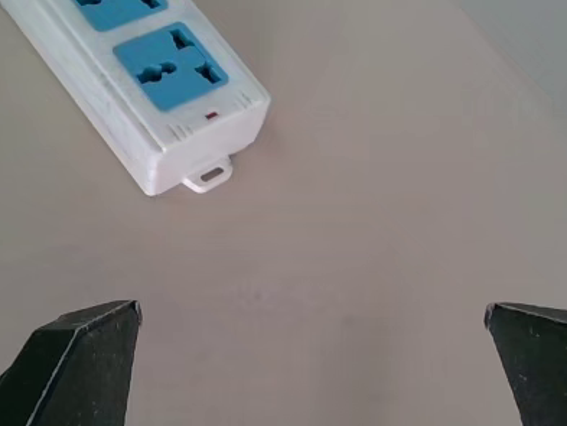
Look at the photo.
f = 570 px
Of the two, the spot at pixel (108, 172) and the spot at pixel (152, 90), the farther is the spot at pixel (108, 172).
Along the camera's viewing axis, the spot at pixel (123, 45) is 20.4cm out.
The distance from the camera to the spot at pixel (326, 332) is 22.9cm.
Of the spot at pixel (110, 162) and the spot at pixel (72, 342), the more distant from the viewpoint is the spot at pixel (110, 162).
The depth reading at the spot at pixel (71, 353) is 7.1cm.
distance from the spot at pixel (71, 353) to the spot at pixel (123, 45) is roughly 15.6cm
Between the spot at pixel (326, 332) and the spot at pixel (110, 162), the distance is 11.4cm.
